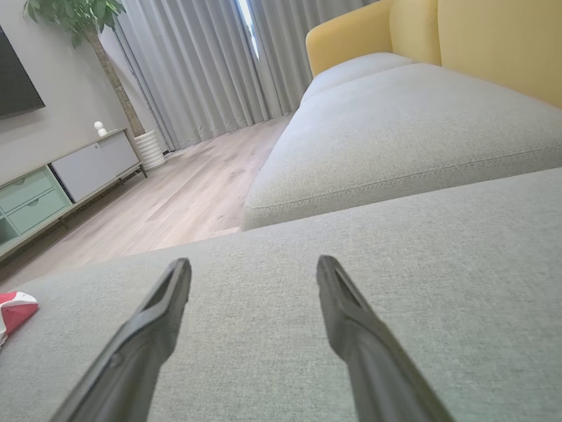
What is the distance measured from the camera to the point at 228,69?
3.465m

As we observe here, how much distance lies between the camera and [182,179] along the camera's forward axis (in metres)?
2.419

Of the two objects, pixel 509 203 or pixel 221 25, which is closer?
pixel 509 203

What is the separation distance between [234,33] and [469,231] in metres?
3.612

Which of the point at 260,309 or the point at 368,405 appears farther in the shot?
the point at 260,309

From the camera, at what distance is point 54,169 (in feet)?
6.655

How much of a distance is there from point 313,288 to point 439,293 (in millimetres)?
82

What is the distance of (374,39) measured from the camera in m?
2.394

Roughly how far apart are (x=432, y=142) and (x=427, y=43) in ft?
3.735

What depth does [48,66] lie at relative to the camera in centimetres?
255.2

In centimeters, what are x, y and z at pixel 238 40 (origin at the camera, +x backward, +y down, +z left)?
(-333.8, -173.8, 44.9)

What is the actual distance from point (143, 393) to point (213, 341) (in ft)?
0.517

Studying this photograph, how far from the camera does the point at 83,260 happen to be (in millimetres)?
1535

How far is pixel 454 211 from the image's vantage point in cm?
29.1

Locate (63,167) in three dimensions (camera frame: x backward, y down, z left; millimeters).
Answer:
(-2095, -316, 1539)

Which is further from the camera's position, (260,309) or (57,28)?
(57,28)

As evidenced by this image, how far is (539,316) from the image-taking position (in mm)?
167

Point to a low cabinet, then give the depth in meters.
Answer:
(2, 211), 1.667 meters
